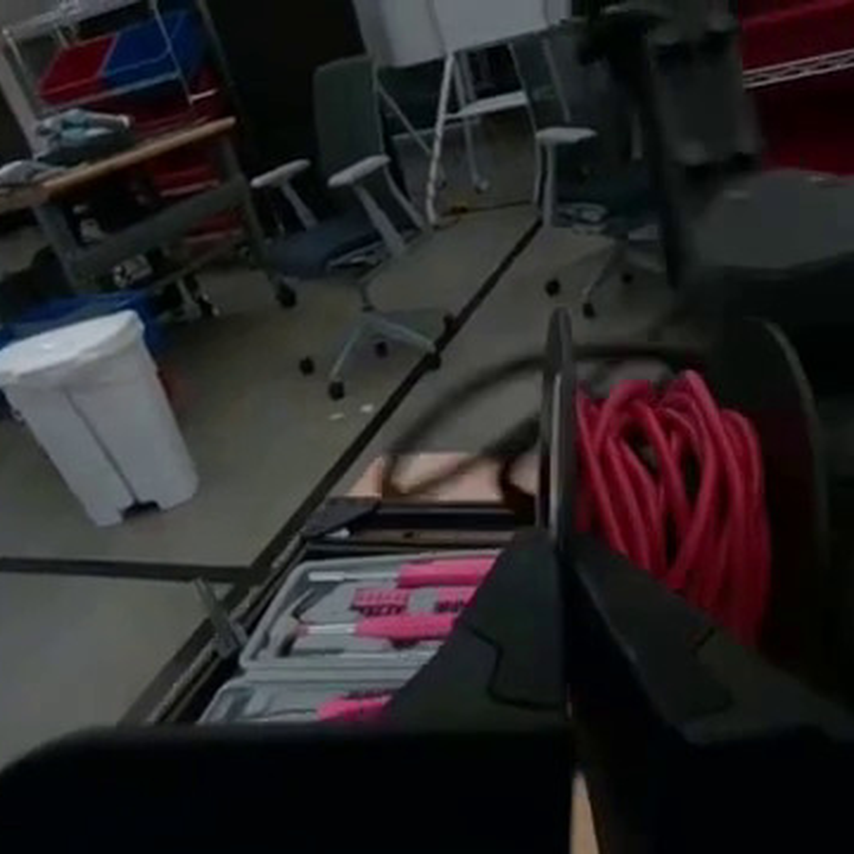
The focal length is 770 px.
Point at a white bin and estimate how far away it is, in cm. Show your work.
Position in the image: (77, 375)
Edges: (57, 329), (123, 510)
Size in the image = √((123 − 57)² + (510 − 329)²) = 193 px
Actual size ≈ 61.9 cm
Depth = focal length × actual size / size in the image = 770 × 61.9 / 193 = 247.0 cm
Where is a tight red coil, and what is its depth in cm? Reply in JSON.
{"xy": [672, 478], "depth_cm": 13.2}
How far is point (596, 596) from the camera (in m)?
0.084
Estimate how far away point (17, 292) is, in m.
3.416
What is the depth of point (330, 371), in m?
3.260
